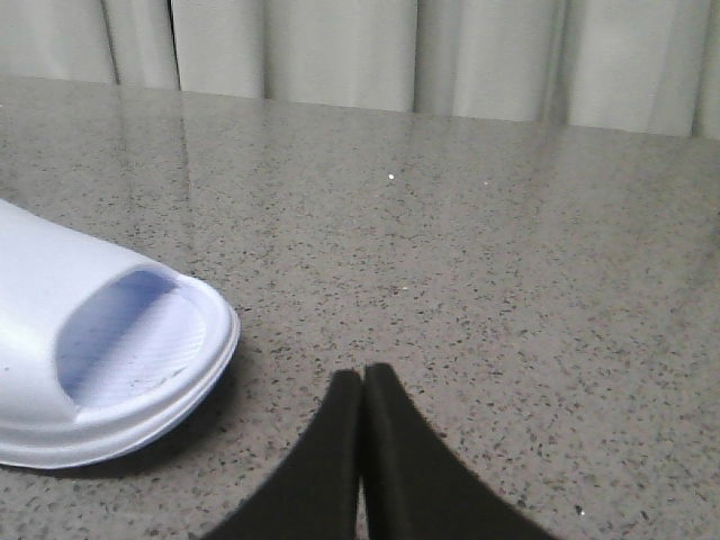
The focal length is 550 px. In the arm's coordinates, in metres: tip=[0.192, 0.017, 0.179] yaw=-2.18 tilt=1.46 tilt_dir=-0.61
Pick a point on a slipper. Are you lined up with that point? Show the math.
Slipper: at (116, 342)
Spot straight below the gripper: below the image
Offset right in the image ~ -0.089 m
Offset up in the image ~ 0.079 m
Image right, in the arm's axes = (cos(yaw), sin(yaw)) = (cos(-2.18), sin(-2.18)) = (-0.572, -0.820)
Image up, in the arm's axes = (-sin(yaw), cos(yaw)) = (0.820, -0.572)
Move = offset right * image right + offset up * image up = -0.089 * (-0.572, -0.820) + 0.079 * (0.820, -0.572) = (0.116, 0.028) m
New position = tip + move = (0.192, 0.017) + (0.116, 0.028) = (0.308, 0.045) m
Distance to move = sqrt(0.116**2 + 0.028**2) = 0.119 m
Lined up (within 0.02 m)? 0.119 >= 0.02, so no
